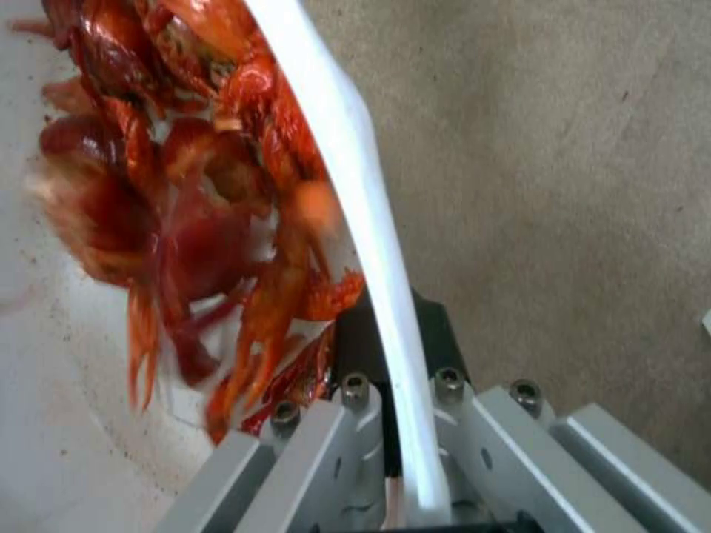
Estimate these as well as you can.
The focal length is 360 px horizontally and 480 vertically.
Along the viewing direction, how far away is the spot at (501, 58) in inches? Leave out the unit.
25.1
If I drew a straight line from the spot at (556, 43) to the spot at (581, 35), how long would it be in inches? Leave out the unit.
1.4
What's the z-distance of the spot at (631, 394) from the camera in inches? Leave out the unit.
26.8
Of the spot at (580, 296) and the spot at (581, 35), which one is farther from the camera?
spot at (580, 296)
